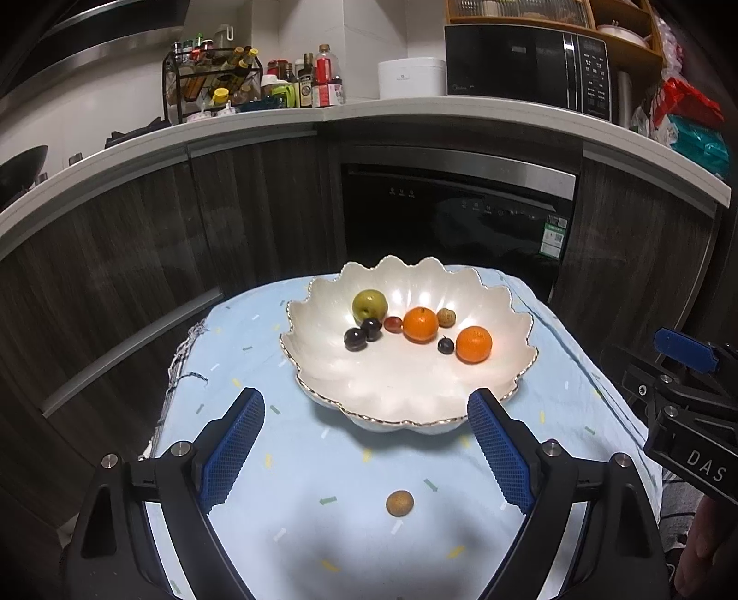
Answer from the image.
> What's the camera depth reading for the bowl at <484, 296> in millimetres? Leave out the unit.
360
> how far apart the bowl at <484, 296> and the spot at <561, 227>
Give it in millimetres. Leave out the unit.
259
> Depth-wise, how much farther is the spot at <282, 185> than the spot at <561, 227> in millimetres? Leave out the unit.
214
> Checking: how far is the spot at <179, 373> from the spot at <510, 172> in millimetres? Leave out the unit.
646
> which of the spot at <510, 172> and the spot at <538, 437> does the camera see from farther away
spot at <510, 172>
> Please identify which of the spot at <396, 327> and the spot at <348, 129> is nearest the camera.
spot at <396, 327>
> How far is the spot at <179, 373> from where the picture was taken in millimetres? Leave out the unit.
317
